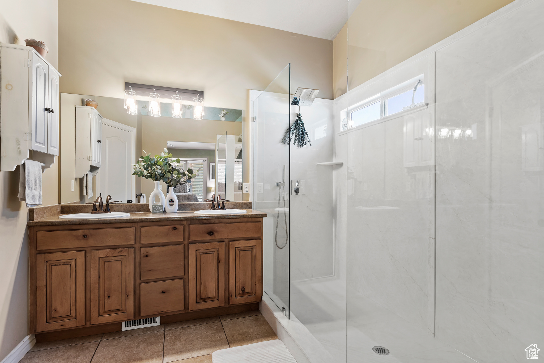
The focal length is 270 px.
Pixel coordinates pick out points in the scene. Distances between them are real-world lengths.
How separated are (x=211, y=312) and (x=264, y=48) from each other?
2.68 meters

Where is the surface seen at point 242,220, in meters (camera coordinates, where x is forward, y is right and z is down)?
(2.34, -0.25, 0.33)

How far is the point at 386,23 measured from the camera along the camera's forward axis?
50.7 inches

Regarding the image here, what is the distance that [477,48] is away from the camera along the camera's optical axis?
3.32ft

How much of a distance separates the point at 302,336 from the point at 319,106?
2.35 metres

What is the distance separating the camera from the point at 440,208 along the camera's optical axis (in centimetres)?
109

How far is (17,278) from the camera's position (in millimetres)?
1749

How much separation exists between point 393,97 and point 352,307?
1.11 metres

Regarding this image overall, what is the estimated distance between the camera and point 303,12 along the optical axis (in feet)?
9.03

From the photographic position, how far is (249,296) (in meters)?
2.35

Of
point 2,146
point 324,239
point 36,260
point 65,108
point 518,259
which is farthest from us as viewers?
point 324,239

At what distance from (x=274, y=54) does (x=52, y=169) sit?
237cm

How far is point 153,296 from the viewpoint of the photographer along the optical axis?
2066 mm

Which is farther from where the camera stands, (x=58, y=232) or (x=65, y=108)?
(x=65, y=108)

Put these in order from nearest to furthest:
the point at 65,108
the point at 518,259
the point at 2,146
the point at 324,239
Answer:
the point at 518,259
the point at 2,146
the point at 65,108
the point at 324,239

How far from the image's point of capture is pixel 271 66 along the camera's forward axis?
9.84 ft

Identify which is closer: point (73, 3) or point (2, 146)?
point (2, 146)

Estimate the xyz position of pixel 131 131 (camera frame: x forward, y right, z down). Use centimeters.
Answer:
(253, -130, -46)

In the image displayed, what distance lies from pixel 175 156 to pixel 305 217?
1.51m

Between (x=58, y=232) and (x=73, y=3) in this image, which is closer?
(x=58, y=232)

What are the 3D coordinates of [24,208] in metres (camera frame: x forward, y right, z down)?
(1.83, -1.66, 0.18)

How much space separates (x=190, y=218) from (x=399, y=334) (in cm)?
158

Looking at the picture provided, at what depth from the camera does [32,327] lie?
5.97 feet
